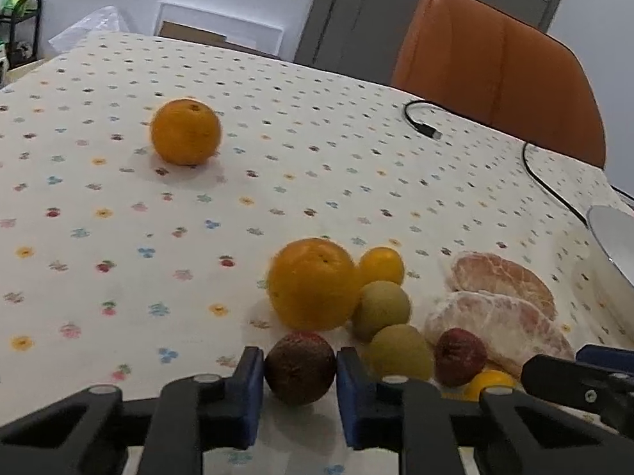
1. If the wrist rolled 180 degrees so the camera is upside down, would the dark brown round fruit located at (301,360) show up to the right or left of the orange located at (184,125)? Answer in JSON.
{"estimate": "left"}
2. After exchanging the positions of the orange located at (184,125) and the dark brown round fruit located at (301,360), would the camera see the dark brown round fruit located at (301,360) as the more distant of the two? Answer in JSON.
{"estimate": "yes"}
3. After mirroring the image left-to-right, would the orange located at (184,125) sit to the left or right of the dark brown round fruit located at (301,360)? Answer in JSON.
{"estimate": "right"}
